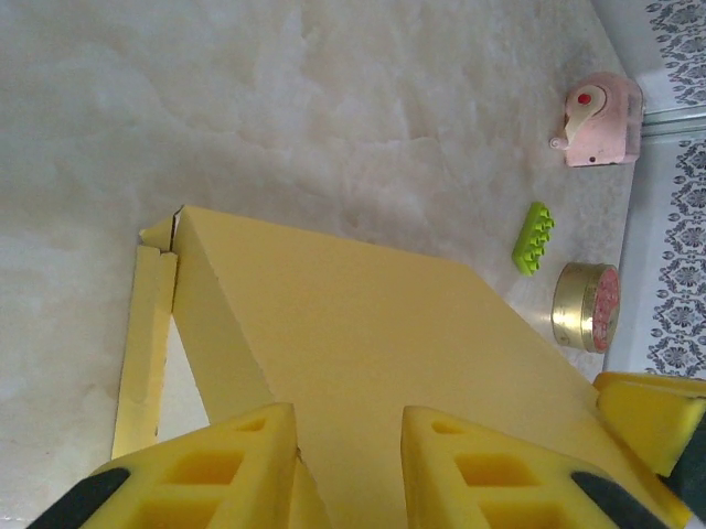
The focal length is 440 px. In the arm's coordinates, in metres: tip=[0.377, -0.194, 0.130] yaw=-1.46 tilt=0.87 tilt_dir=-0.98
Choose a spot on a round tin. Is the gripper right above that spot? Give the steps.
Round tin: pixel (587, 305)
Going straight down, the gripper lands at: (244, 380)
Error right in the image ≈ 0.418 m
Error up in the image ≈ -0.035 m (measured in the arm's xy plane; from this camera angle, the point appears above the landing spot)
Image right, in the arm's axes = (cos(yaw), sin(yaw)) = (cos(-1.46), sin(-1.46)) = (0.111, -0.994)
Image up, in the arm's axes = (-sin(yaw), cos(yaw)) = (0.994, 0.111)
Move = error right × image right + error up × image up = 0.418 × (0.111, -0.994) + (-0.035) × (0.994, 0.111) = (0.012, -0.419) m
Target = tip + move = (0.377, -0.194) + (0.012, -0.419) = (0.389, -0.613) m
Distance to move = √(0.012² + (-0.419)²) = 0.419 m
Lined up (within 0.02 m)? 0.419 ≥ 0.02, so no
